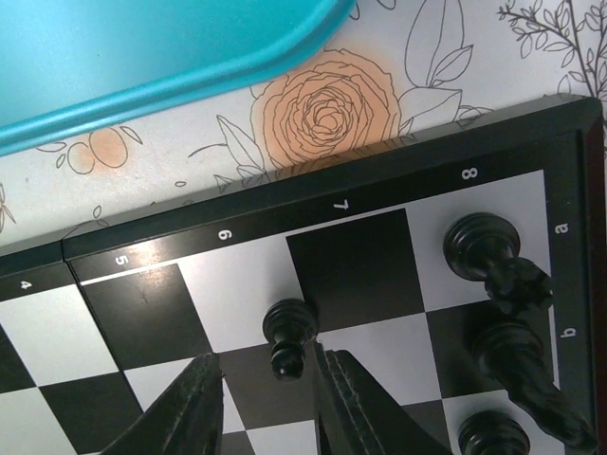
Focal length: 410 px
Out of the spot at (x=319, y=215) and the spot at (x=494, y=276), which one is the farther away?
the spot at (x=319, y=215)
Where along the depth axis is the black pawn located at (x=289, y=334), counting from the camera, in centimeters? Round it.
11cm
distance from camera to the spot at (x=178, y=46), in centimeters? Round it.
11cm
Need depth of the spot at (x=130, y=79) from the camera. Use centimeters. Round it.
11cm
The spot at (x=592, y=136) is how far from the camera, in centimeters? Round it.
10cm
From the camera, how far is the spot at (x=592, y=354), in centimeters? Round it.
12cm
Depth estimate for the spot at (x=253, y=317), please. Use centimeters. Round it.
12cm
